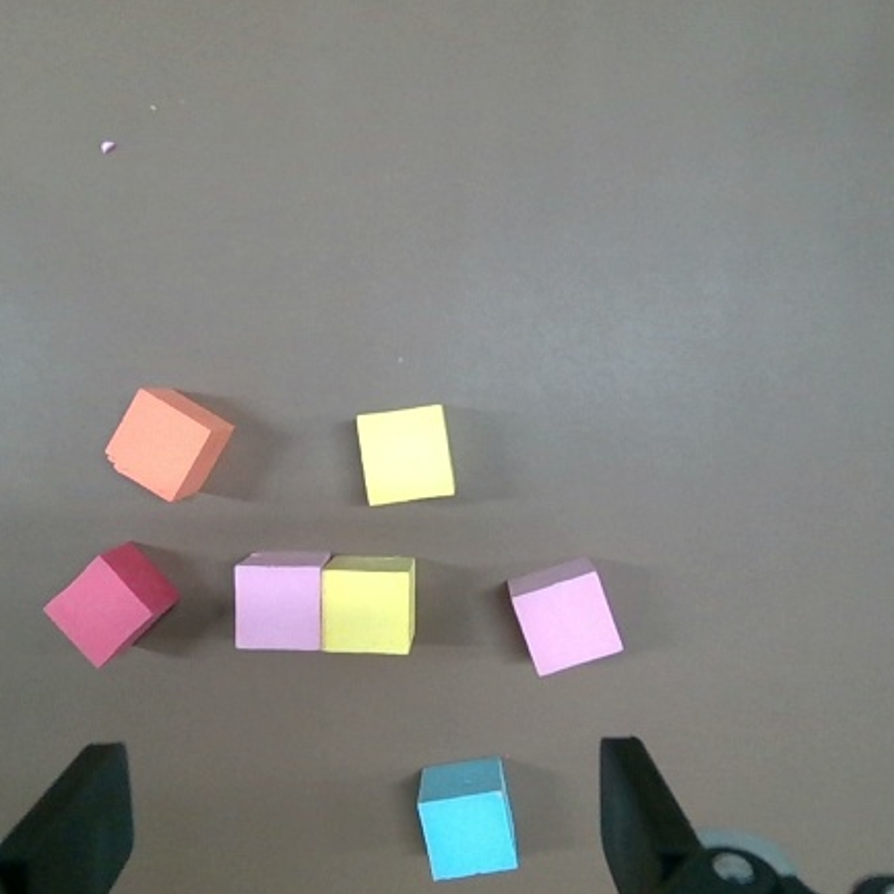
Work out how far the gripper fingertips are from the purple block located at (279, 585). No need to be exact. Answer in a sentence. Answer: The purple block located at (279, 585) is located 40 centimeters from the end effector's fingertips.
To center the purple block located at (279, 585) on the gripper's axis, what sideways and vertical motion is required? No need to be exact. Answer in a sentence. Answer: The alignment correction needed for the purple block located at (279, 585) in the gripper's frame is 8 centimeters left and 7 centimeters down.
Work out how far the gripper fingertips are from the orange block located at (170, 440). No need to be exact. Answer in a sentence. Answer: The orange block located at (170, 440) is located 43 centimeters from the end effector's fingertips.
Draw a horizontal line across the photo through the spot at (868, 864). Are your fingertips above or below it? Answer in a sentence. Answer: The fingertips appear above the spot at (868, 864) in the photo.
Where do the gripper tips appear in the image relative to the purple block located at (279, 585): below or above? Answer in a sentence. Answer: In the image, the gripper tips are below the purple block located at (279, 585).
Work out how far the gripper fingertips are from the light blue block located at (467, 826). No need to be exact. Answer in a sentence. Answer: The light blue block located at (467, 826) is located 44 centimeters from the end effector's fingertips.
